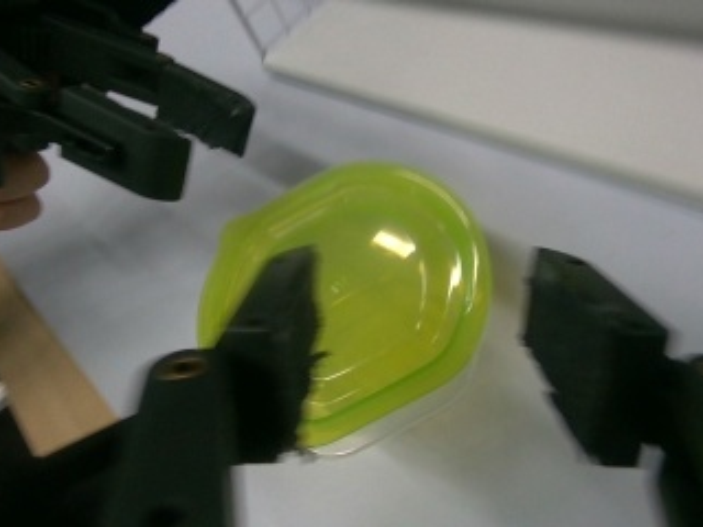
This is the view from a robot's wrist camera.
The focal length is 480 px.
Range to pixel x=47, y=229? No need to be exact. 36 cm
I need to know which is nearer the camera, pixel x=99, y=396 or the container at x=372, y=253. the container at x=372, y=253
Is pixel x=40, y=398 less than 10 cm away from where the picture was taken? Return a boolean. false
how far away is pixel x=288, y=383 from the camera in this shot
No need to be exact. 7 cm
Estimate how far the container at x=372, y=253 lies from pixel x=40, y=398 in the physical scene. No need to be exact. 23 cm
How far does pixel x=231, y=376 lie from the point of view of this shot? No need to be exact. 7 cm
